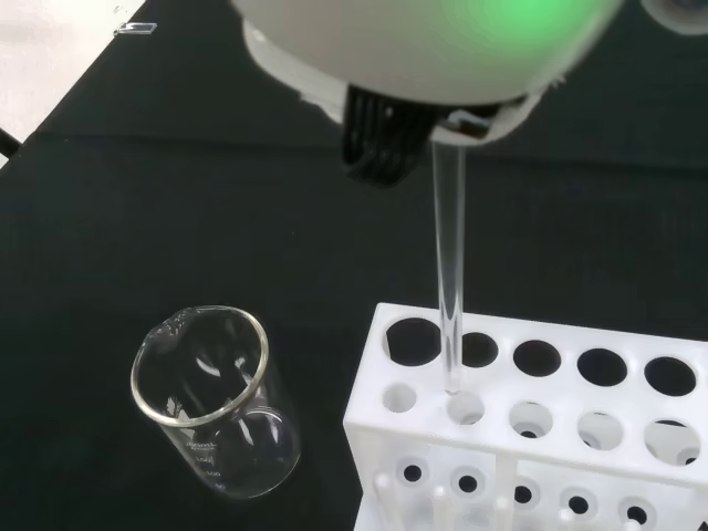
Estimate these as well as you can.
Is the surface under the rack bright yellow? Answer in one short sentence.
No, the surface is black.
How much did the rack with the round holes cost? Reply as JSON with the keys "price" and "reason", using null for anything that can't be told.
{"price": null, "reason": "The photo doesn't show what the rack cost."}
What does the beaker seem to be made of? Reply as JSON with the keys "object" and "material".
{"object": "beaker", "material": "clear glass"}
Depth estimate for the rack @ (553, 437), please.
29.2 cm
